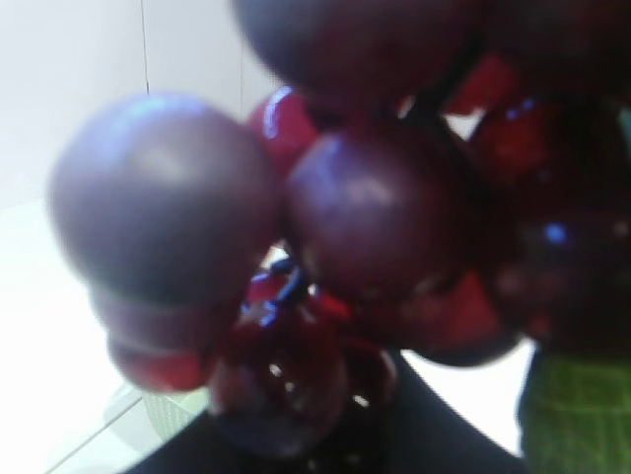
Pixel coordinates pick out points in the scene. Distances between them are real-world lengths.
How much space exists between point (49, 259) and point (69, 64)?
1.321 feet

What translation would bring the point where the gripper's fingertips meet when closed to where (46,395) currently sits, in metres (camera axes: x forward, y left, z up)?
(0.438, 0.309, -0.167)

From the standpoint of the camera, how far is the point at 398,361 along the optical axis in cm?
9.4

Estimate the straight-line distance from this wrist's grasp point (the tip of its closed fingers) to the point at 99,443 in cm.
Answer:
49.3

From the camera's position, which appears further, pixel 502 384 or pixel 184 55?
pixel 184 55

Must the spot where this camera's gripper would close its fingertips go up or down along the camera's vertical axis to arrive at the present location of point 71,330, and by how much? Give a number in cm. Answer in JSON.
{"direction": "down", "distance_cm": 11.6}

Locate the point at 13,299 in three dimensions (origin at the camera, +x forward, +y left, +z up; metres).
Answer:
(0.711, 0.439, -0.114)

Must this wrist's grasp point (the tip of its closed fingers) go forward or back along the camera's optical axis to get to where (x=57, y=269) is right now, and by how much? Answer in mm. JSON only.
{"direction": "forward", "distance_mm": 672}

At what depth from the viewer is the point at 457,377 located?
2.120 ft

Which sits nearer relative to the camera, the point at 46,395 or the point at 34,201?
the point at 46,395

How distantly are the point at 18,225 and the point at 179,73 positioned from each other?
1.662 feet

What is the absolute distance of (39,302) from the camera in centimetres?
71.0

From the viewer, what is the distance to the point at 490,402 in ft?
2.006

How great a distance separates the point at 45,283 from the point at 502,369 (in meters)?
0.684

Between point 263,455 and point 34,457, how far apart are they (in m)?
0.540

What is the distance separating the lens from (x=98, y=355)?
626 millimetres

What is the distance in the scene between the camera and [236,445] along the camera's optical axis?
0.223ft

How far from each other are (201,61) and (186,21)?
0.363 ft

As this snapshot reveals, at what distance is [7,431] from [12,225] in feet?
1.666

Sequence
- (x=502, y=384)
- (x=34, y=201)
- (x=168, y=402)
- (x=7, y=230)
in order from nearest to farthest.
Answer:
(x=168, y=402) < (x=502, y=384) < (x=7, y=230) < (x=34, y=201)

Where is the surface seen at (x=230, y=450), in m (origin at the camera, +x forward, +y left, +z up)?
(0.067, 0.012, -0.031)

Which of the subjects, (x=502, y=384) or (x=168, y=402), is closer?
(x=168, y=402)

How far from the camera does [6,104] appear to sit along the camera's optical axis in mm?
892

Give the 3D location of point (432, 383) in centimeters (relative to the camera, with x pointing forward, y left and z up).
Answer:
(63.3, -15.1, -21.1)

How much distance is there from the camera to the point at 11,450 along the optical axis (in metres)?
0.489

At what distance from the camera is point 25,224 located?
912 millimetres

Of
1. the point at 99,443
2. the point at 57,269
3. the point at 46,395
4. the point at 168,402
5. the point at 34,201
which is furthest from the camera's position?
the point at 34,201
